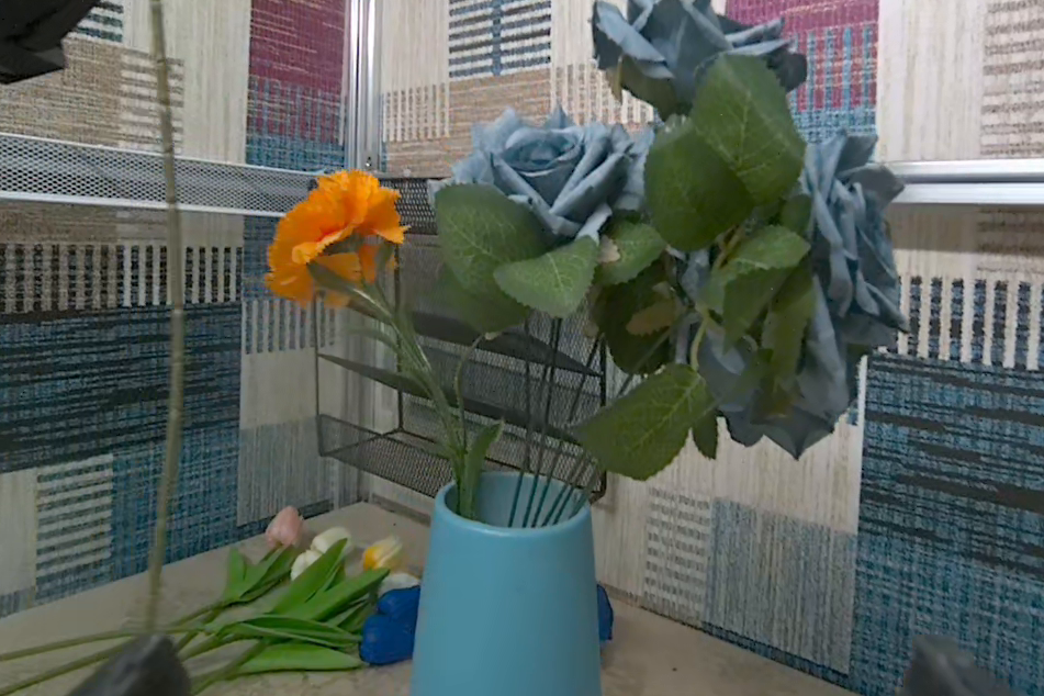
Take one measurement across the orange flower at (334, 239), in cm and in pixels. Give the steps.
True span ≈ 7.3 cm
Edges: (287, 298), (379, 185)
Span in pixels = √((379 − 287)² + (298 − 185)²) = 146 px
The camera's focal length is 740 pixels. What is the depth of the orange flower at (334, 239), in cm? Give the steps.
Depth = focal length × true span / span in pixels = 740 × 7.3 / 146 = 37.0 cm
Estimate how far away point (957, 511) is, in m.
0.577
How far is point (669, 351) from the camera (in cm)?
30.4
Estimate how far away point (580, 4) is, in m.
0.776
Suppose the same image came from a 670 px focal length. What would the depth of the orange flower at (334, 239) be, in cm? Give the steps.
Depth = focal length × true span / span in pixels = 670 × 7.3 / 146 = 33.5 cm
